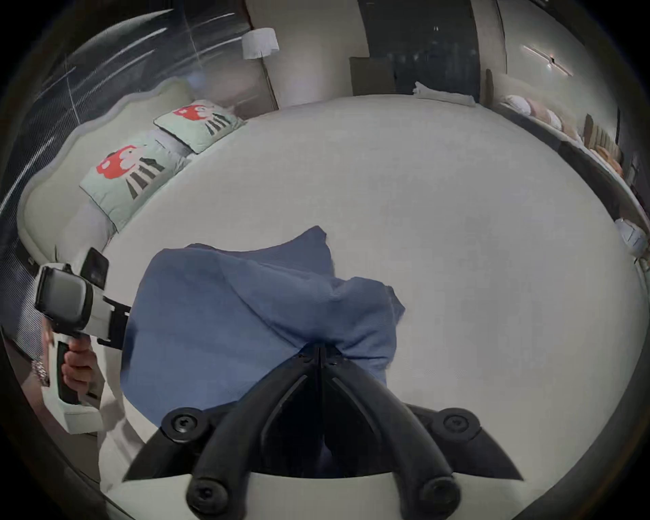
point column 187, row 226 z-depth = 25.5 cm
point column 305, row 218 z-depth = 19.3 cm
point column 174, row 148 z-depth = 73.3 cm
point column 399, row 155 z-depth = 24.7 cm
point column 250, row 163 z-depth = 35.1 cm
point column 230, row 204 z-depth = 25.5 cm
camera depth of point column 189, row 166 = 57.8 cm
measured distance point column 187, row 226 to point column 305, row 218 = 20.9 cm
